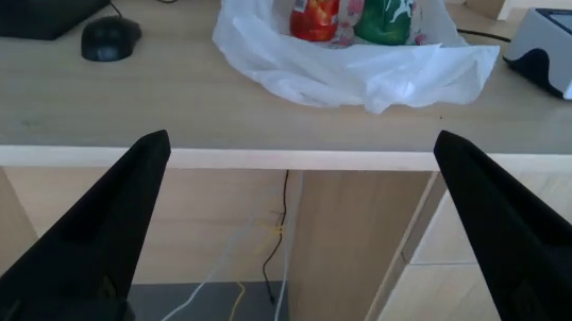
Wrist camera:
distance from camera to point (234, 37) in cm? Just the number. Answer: 33.6
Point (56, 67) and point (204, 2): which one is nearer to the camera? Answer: point (56, 67)
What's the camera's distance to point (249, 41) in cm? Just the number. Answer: 31.8
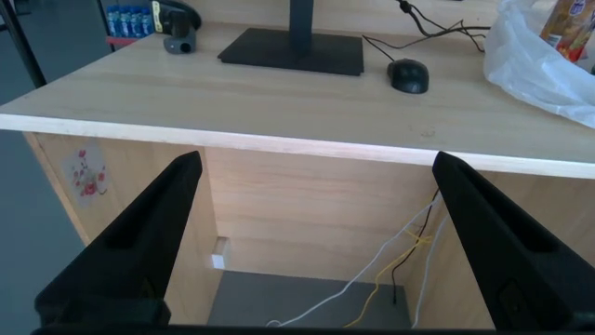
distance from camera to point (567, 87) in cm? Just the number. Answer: 35.6
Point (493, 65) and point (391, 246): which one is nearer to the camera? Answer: point (493, 65)
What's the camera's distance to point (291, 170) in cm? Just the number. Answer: 88.7
